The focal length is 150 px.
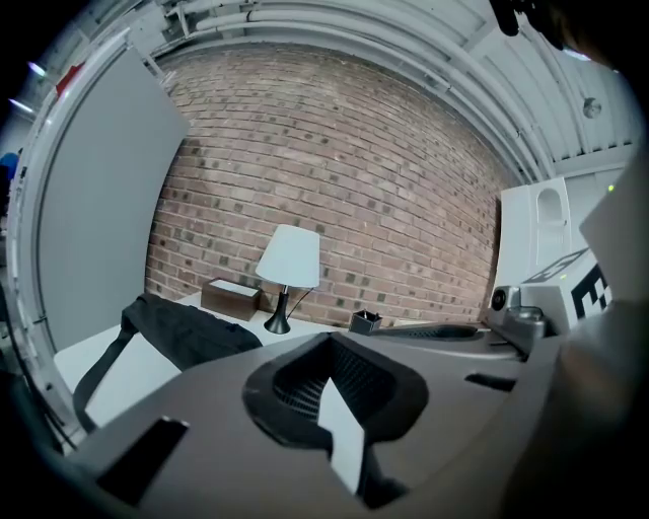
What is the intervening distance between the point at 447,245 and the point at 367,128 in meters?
0.785

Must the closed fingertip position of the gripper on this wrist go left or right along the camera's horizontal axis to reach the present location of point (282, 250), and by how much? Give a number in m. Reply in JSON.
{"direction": "left", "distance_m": 0.132}

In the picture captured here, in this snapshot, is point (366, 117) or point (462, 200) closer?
point (366, 117)

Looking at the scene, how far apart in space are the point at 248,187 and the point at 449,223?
42.20 inches

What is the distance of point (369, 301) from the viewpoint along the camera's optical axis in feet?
2.272

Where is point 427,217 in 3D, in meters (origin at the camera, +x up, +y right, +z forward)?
(0.213, 0.543, 0.716)

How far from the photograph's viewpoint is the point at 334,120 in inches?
24.19

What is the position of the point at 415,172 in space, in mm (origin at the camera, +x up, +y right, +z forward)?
(455, 482, 693)

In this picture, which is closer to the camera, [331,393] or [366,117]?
[331,393]

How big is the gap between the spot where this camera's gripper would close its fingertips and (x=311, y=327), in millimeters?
541

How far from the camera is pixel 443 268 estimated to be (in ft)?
2.468

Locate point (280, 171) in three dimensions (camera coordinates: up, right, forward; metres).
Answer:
(0.371, -0.195, 0.598)

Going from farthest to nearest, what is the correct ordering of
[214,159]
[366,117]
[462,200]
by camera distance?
[462,200]
[366,117]
[214,159]

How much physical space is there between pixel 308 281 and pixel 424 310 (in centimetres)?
71.1

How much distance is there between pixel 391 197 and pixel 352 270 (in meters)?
0.403

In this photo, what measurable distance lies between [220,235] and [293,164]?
1.445 ft

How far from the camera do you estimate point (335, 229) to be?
2.127ft

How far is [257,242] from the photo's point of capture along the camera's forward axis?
1.980ft

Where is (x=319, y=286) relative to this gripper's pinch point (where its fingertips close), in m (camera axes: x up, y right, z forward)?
(-0.072, -0.032, 0.544)

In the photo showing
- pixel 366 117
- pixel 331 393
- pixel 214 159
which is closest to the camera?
pixel 331 393

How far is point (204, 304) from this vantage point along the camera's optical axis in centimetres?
46.5

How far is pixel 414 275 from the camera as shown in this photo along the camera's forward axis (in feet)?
2.367

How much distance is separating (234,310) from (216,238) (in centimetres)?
32.0

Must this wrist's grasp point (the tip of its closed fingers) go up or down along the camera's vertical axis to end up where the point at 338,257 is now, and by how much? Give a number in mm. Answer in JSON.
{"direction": "up", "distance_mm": 51}

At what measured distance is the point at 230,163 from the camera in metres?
0.561

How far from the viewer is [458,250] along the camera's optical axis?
76.6cm

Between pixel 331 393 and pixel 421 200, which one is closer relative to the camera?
pixel 331 393
